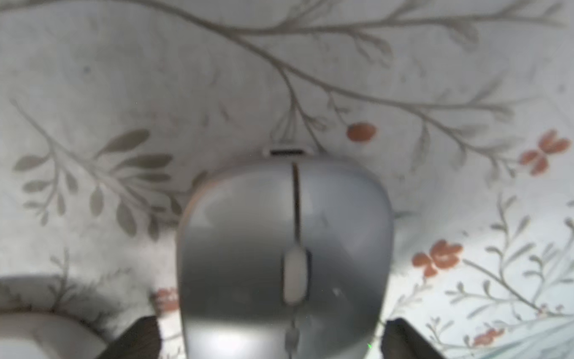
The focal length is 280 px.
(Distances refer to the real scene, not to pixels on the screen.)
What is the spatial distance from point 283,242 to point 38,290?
0.253 ft

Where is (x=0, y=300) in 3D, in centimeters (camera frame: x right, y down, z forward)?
(-8.7, 3.4, 8.3)

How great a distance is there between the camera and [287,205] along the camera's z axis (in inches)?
2.80

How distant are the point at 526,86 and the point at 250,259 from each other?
0.285ft

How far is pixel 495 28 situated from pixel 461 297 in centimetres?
10.8

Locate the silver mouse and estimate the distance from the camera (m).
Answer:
[285, 256], 0.077 m

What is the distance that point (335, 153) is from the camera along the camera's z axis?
80 millimetres

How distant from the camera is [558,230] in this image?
4.69 inches

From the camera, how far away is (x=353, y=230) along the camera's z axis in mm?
79

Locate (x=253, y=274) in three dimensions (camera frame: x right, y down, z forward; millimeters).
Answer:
(-9, 24, 78)

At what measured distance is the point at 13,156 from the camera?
0.206 feet

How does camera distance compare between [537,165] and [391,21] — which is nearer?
[391,21]

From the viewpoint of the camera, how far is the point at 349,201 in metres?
0.08

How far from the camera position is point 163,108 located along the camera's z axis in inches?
2.53

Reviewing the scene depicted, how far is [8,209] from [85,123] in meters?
0.03

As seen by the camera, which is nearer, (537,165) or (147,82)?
(147,82)

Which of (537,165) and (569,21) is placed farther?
(537,165)

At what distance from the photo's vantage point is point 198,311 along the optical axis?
0.266 ft
